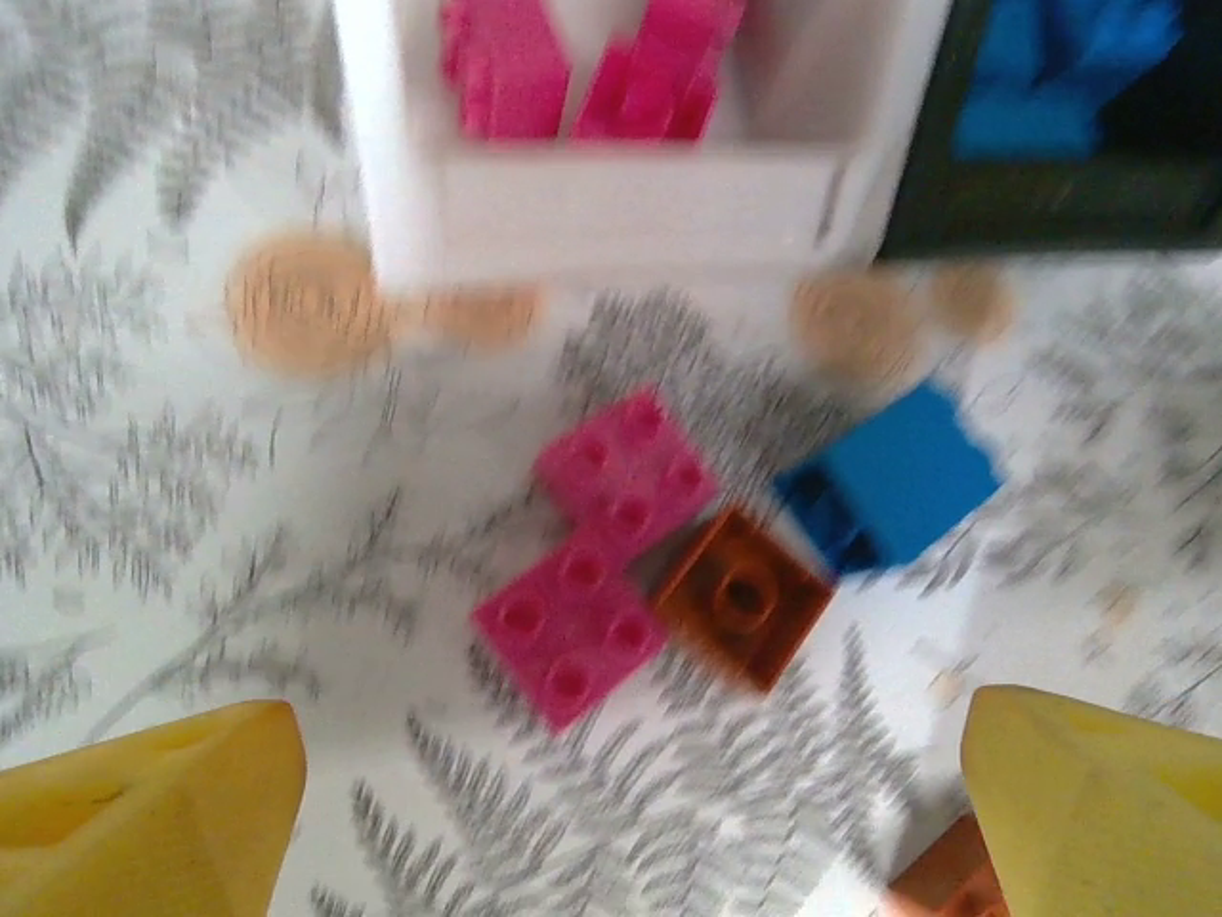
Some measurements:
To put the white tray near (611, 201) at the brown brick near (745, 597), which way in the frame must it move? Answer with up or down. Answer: down
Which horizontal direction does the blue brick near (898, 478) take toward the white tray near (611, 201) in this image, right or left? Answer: left
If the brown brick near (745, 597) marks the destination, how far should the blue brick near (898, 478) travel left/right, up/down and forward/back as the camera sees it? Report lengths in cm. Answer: 3.6 to the left, then 2.6 down, then 0.4 back
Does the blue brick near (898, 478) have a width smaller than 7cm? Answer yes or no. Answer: Yes.
